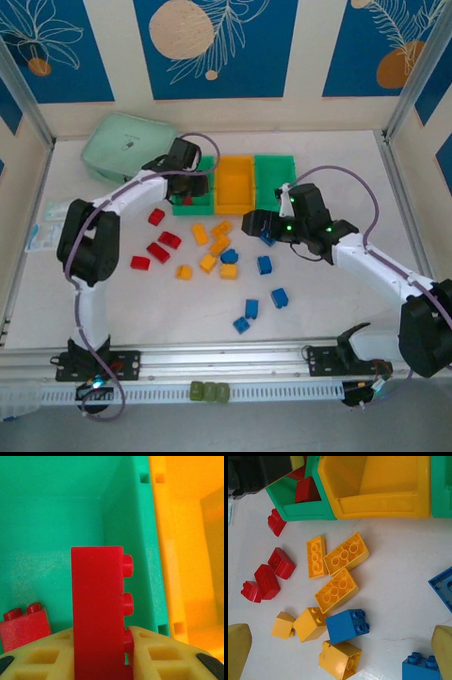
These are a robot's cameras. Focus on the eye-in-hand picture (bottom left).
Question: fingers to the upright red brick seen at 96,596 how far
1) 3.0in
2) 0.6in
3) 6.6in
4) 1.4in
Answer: 4

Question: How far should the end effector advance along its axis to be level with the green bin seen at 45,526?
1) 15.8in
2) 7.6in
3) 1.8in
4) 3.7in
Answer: 4

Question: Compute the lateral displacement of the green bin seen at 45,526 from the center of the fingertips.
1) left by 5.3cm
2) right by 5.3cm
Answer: 1

